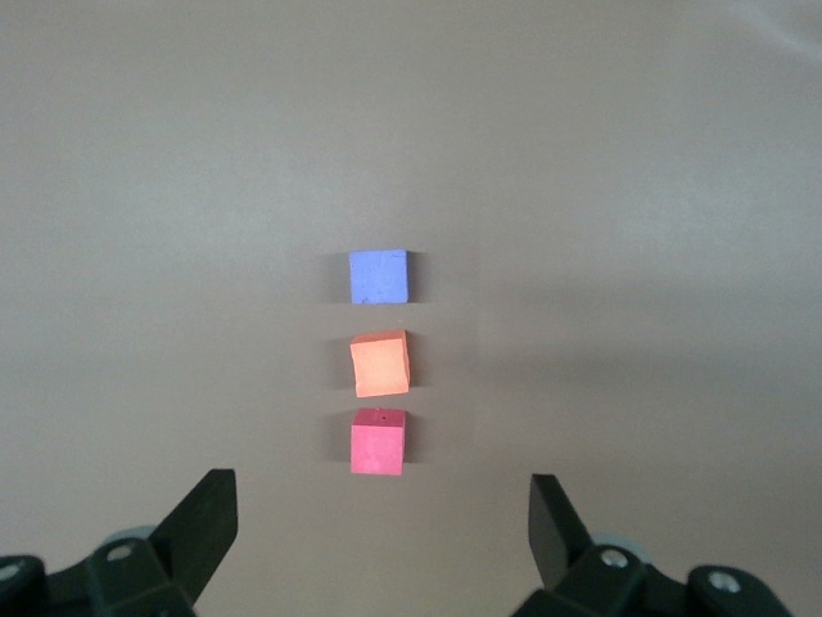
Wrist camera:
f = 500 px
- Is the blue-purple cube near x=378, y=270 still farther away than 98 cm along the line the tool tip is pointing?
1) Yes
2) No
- 2
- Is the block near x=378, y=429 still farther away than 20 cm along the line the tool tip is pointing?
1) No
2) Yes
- 2
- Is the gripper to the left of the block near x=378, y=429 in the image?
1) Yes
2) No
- 2
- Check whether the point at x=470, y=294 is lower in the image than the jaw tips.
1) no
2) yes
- 1
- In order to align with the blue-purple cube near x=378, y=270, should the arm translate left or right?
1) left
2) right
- 1
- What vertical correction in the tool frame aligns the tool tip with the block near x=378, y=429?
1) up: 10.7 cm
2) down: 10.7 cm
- 2
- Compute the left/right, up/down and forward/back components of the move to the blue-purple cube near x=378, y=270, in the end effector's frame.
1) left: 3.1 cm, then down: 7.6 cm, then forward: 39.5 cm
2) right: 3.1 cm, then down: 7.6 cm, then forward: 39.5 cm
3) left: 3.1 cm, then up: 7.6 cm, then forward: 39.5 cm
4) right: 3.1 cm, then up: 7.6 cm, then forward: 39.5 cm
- 3
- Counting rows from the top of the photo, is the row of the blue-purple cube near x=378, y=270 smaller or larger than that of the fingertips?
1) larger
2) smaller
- 2
